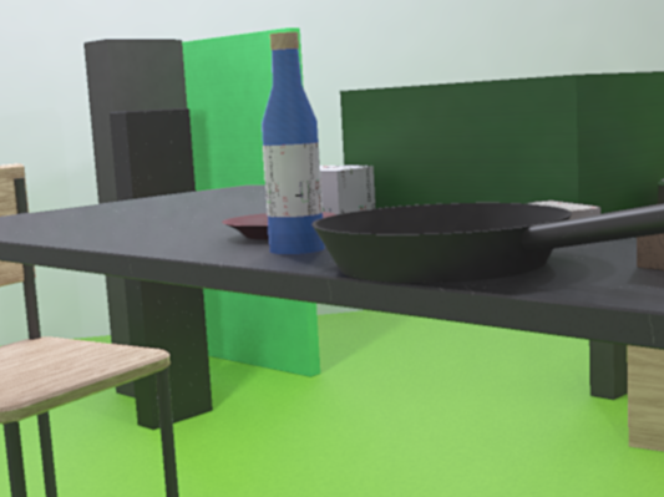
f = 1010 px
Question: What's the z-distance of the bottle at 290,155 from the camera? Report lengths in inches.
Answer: The depth is 41.7 inches.

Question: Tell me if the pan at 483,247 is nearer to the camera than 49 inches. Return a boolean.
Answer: True

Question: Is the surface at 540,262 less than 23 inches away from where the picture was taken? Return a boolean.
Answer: False

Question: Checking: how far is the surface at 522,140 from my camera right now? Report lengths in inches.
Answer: Roughly 48.1 inches.

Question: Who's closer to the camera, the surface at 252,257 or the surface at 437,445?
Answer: Should be the surface at 252,257.

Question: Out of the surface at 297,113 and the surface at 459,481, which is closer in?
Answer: Going with the surface at 297,113.

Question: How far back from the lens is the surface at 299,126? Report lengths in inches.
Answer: Roughly 41.6 inches.

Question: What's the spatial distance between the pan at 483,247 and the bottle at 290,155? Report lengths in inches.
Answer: ~11.5 inches

